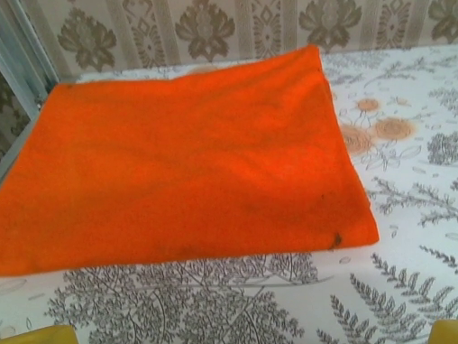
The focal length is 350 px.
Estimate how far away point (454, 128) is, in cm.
27.6
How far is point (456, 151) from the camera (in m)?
0.258
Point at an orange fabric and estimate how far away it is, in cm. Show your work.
Pixel: (221, 163)
Opposite edges: (7, 178), (344, 145)
Apparent span = sqrt((344 - 7)**2 + (178 - 145)**2) = 339 px
Real span ~ 23.6 cm
Distance = focal length * real span / apparent span = 350 * 23.6 / 339 = 24.4 cm
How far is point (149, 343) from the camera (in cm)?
18.1
